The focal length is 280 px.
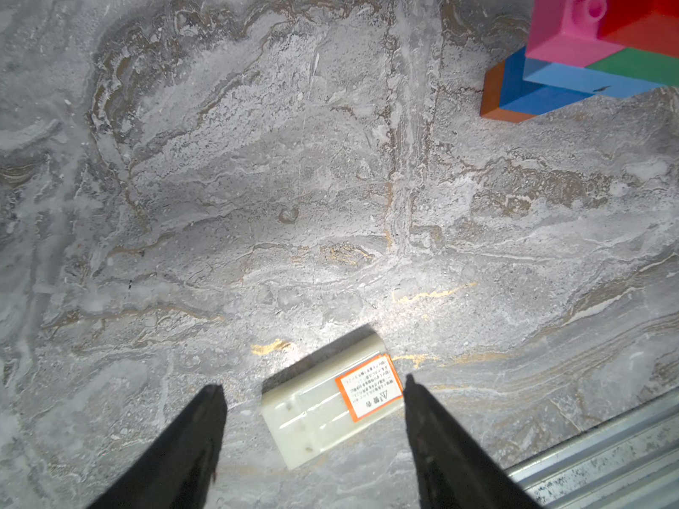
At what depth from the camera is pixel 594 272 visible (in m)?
0.253

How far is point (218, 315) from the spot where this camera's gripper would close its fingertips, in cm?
12.9

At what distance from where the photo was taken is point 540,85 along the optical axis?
0.559 ft

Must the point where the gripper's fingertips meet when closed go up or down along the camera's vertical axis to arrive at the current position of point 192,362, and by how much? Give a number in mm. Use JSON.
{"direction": "down", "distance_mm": 26}

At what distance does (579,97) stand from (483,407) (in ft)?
0.708

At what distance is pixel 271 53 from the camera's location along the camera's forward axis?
185 millimetres

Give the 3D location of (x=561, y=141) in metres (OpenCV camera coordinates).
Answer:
(0.171, -0.083, 0.234)

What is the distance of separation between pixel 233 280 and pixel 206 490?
130 millimetres

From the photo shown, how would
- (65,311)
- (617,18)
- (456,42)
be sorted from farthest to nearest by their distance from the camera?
1. (456,42)
2. (65,311)
3. (617,18)

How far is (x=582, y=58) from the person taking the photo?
0.135 m

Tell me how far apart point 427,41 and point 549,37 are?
0.100 metres

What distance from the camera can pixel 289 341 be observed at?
8.29 inches

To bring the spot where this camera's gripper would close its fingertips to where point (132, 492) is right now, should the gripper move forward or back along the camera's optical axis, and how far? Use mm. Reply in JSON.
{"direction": "back", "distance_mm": 43}

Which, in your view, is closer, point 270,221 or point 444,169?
point 270,221

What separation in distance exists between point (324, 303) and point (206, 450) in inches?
5.34

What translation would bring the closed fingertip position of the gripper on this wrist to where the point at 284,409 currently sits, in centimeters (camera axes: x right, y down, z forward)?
(-3.0, 5.3, 10.0)

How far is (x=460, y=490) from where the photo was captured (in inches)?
2.86

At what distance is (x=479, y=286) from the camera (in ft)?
0.771

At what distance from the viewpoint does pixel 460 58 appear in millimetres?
211

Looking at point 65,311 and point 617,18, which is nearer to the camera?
point 617,18

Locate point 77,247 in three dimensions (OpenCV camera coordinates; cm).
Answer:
(-17.5, -0.4, 17.6)

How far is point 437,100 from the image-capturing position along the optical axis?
8.31 inches

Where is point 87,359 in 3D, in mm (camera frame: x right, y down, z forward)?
(-174, 68, 185)

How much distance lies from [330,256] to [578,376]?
23.3 centimetres

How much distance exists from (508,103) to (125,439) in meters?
0.342

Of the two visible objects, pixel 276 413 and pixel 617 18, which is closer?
pixel 617 18

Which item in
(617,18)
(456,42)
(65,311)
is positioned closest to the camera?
(617,18)
